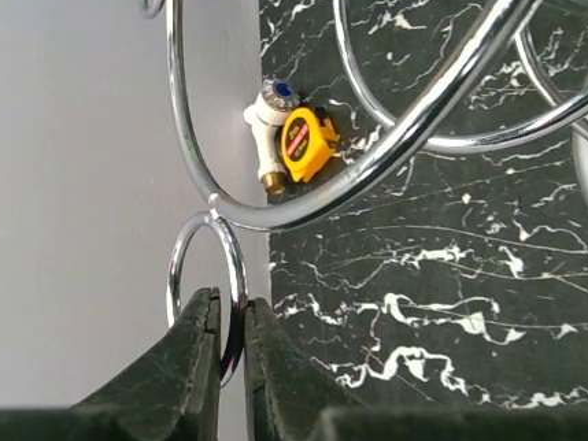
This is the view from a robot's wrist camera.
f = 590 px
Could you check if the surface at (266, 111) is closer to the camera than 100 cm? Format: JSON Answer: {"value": true}
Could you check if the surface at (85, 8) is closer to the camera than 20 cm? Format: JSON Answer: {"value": false}
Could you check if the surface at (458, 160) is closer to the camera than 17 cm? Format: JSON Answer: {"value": false}
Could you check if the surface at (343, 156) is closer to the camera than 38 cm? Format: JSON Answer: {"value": false}
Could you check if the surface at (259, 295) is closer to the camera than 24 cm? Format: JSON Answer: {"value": false}
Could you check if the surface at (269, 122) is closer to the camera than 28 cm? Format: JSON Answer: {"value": false}
